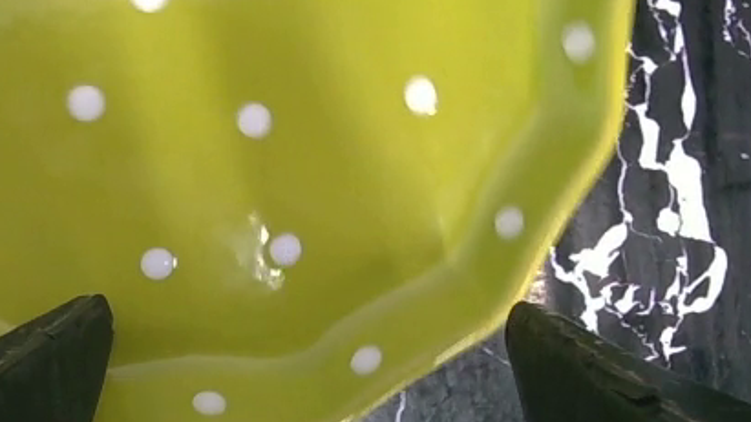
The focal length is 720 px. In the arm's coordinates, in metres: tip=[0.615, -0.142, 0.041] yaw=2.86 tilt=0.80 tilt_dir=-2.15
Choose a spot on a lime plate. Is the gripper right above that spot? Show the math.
Lime plate: pixel (247, 61)
Going straight down, the gripper lands at: (286, 301)
Offset right in the image ≈ -0.008 m
Offset up in the image ≈ 0.054 m
Image right, in the arm's axes = (cos(yaw), sin(yaw)) = (cos(2.86), sin(2.86)) = (-0.961, 0.278)
Image up, in the arm's axes = (-sin(yaw), cos(yaw)) = (-0.278, -0.961)
Move = offset right × image right + offset up × image up = -0.008 × (-0.961, 0.278) + 0.054 × (-0.278, -0.961) = (-0.007, -0.054) m
Target = tip + move = (0.615, -0.142) + (-0.007, -0.054) = (0.608, -0.196) m
Length of the move = √((-0.007)² + (-0.054)²) = 0.054 m
Lined up (within 0.02 m)? 0.054 ≥ 0.02, so no
